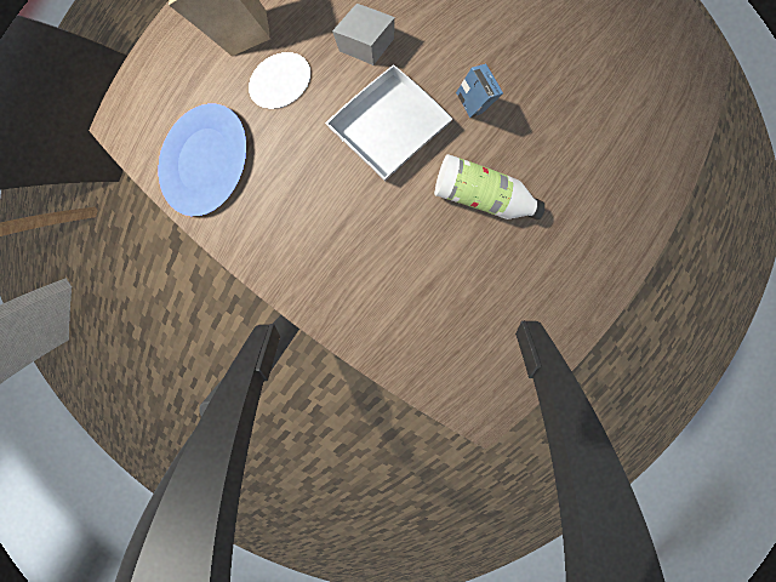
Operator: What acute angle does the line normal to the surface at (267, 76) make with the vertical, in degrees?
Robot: 0
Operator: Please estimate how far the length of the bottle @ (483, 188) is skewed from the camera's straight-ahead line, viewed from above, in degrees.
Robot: 76
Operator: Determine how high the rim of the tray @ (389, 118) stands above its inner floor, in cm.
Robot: 2.9
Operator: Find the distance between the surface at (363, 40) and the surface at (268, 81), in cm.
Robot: 16.4
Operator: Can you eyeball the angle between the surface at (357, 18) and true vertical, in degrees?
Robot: 90
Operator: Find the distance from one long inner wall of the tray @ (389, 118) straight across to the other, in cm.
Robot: 11.1
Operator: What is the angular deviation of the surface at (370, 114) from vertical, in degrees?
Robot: 90
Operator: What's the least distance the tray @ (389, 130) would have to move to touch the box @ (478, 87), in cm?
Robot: 3.6
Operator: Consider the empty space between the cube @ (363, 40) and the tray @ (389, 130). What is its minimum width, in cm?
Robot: 3.2
